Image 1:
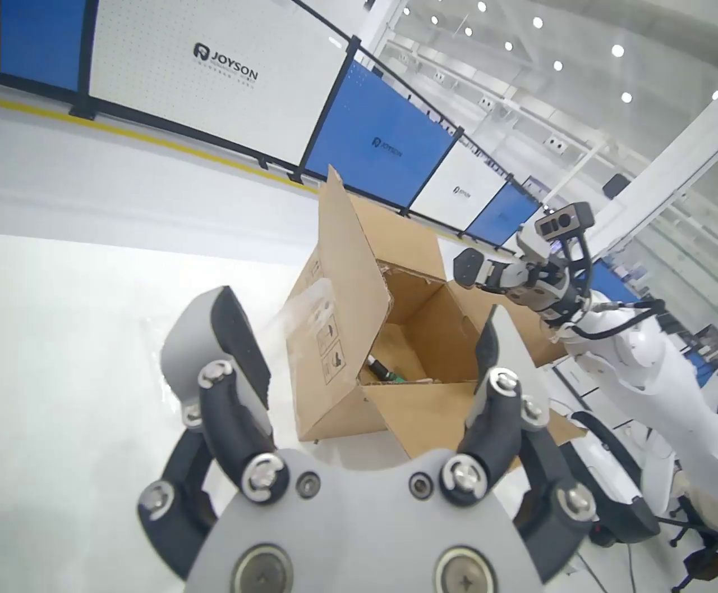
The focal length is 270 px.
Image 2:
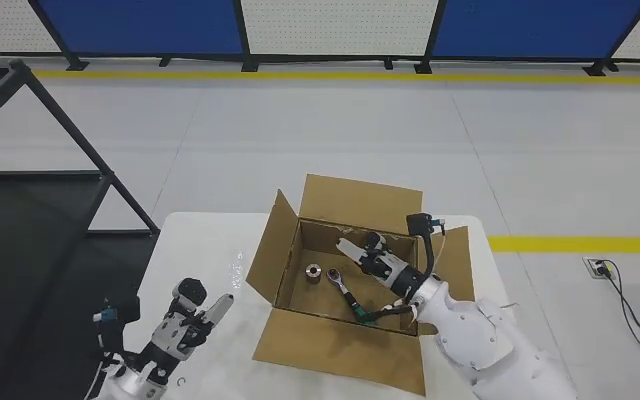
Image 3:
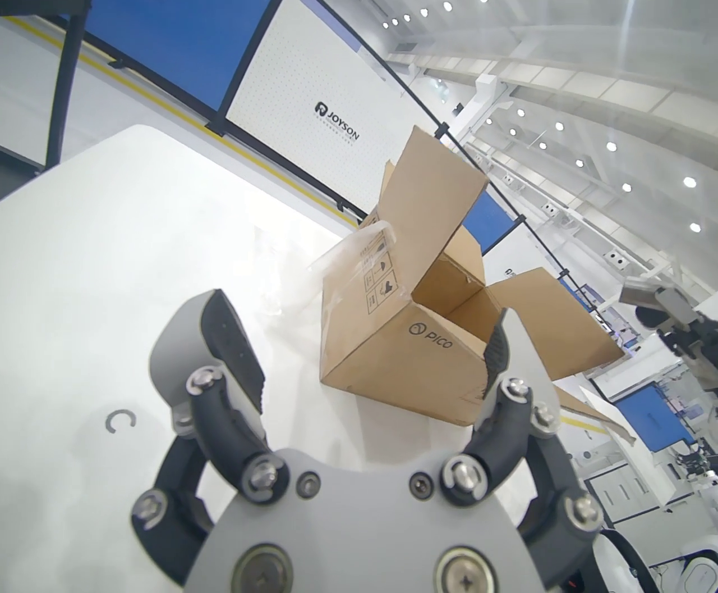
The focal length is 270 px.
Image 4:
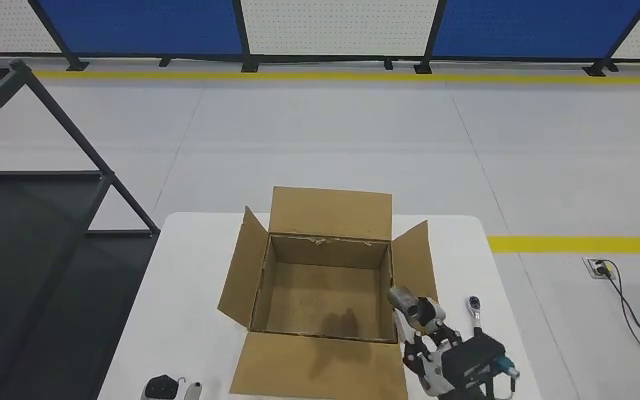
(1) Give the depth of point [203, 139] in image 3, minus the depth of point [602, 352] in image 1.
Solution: 1.45 meters
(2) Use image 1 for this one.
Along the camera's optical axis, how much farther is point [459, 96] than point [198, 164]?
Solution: 4.70 meters
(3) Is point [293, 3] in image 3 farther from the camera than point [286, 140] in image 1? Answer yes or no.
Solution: no
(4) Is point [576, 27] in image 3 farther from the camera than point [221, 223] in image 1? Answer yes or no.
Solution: yes
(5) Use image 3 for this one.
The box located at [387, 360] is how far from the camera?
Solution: 0.30 meters
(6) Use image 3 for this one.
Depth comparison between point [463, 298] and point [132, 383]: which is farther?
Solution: point [463, 298]
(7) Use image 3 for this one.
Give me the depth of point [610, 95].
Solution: 4.75 meters
